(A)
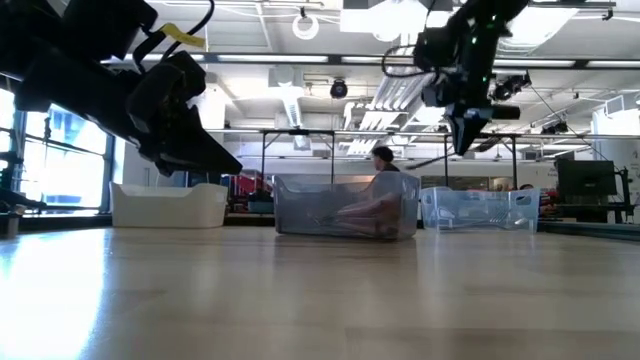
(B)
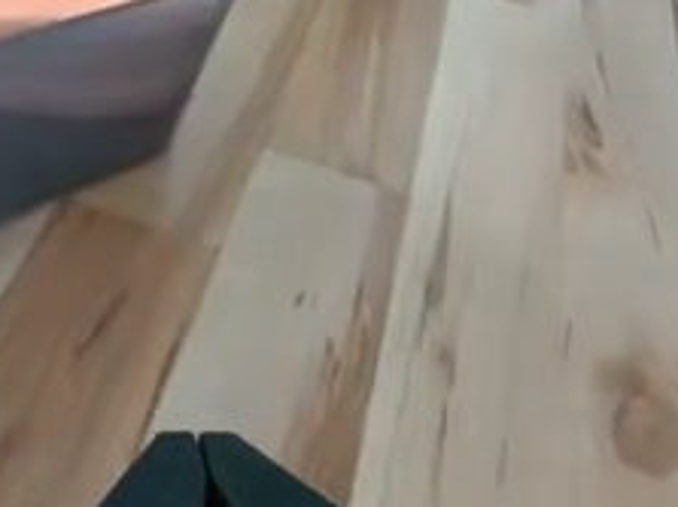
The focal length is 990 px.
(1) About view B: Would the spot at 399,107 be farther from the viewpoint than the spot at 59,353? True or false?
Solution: true
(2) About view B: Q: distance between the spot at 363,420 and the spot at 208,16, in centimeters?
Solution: approximately 10.6 cm
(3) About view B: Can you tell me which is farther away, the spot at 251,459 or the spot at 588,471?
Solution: the spot at 588,471
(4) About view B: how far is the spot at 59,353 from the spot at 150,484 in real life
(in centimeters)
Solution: approximately 13.1 cm
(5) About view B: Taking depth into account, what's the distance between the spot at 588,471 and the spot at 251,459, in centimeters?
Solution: approximately 15.5 cm
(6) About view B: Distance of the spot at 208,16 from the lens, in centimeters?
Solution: approximately 24.8 cm
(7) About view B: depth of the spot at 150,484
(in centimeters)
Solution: approximately 8.7 cm
